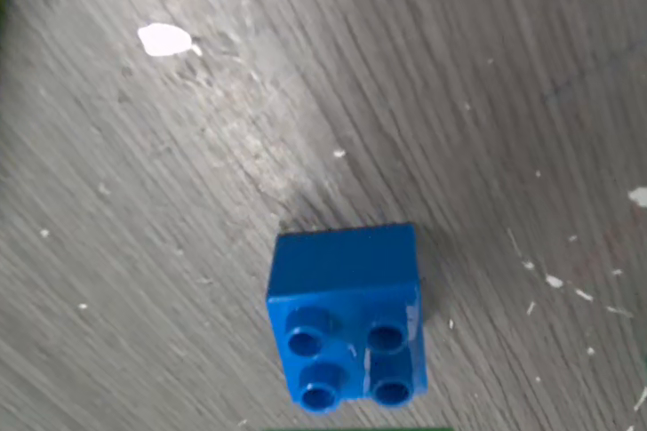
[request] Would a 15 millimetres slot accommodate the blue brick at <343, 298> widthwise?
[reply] no
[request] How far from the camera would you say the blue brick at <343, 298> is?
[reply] Maybe 12.2 centimetres.
